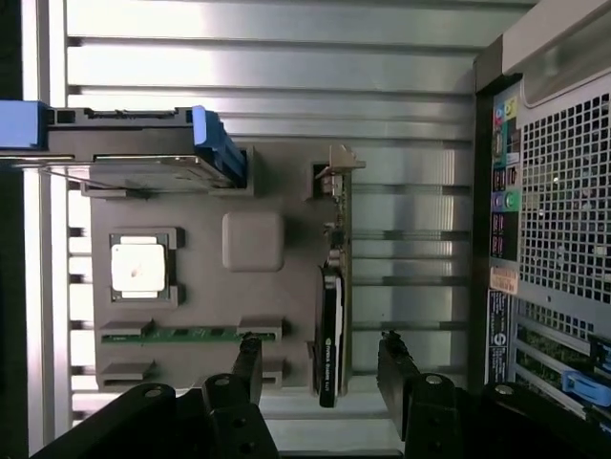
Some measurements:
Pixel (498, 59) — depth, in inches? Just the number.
10.8
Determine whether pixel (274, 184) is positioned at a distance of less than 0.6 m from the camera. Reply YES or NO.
YES
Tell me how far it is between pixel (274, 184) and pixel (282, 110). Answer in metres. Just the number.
0.064
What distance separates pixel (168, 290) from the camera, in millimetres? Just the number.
302
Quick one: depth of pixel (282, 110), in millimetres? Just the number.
320
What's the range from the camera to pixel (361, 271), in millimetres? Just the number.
327
